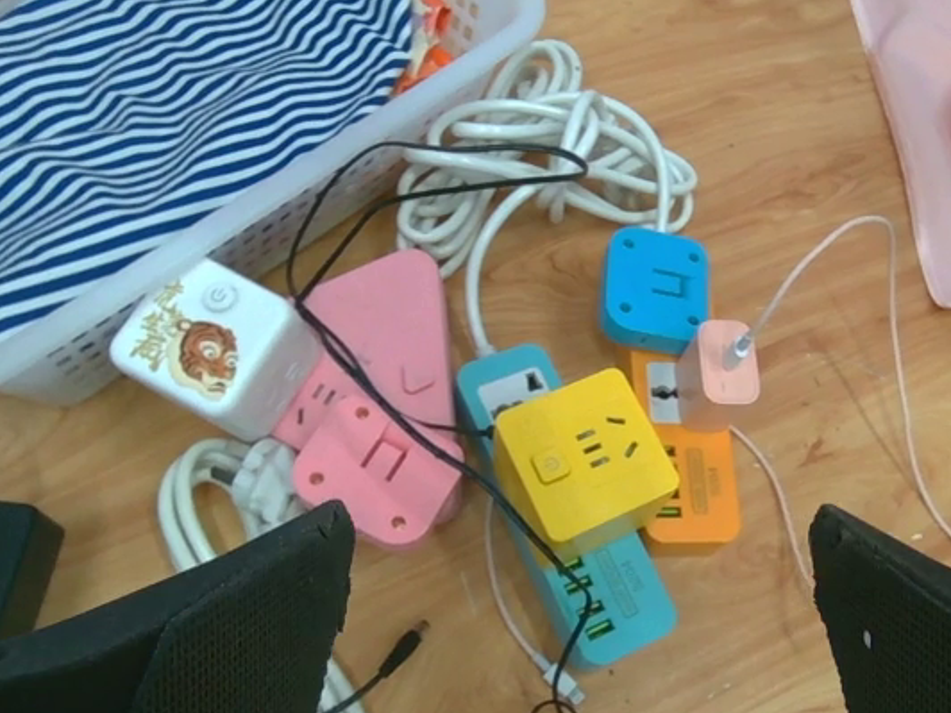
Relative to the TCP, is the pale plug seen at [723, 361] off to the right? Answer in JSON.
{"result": true}
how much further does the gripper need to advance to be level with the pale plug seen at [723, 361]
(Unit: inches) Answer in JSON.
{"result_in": 6.7}
